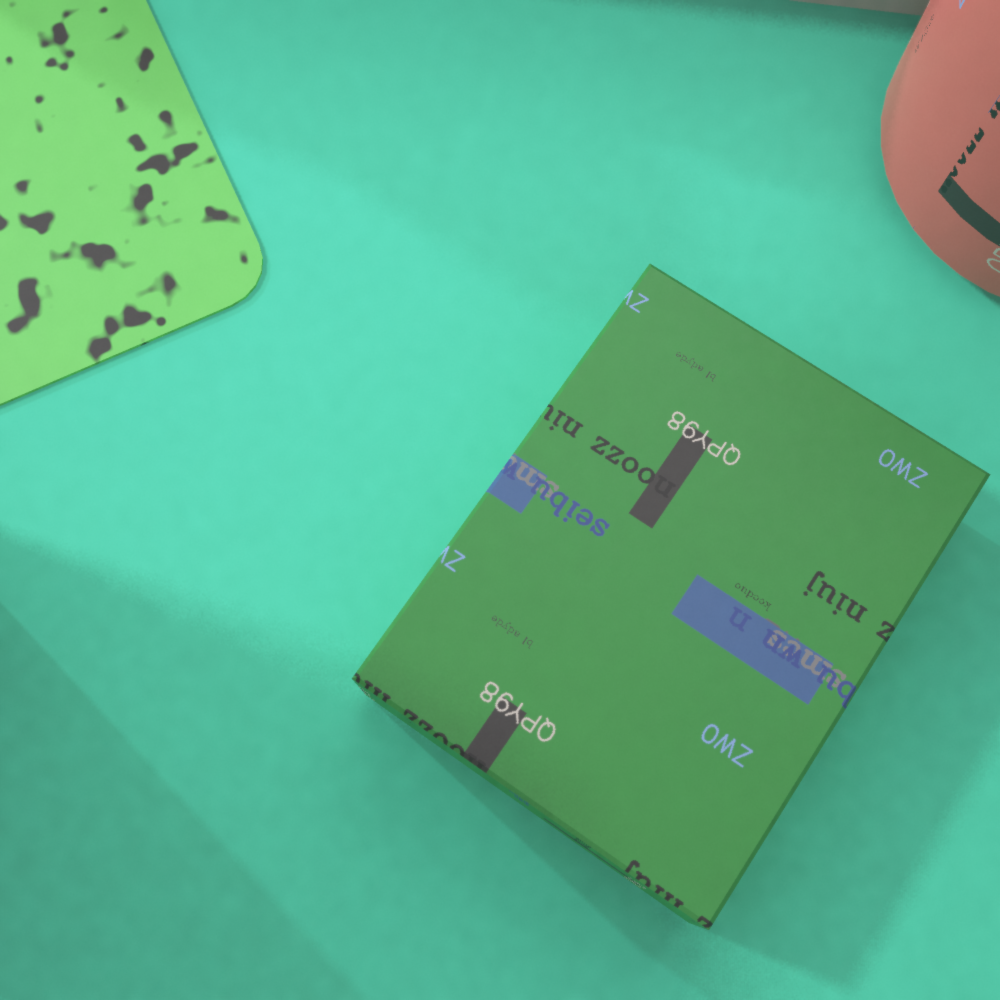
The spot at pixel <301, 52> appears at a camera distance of 28.2 centimeters.
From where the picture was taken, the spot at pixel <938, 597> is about 25.1 centimeters away.
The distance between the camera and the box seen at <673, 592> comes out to 22.5 centimeters.
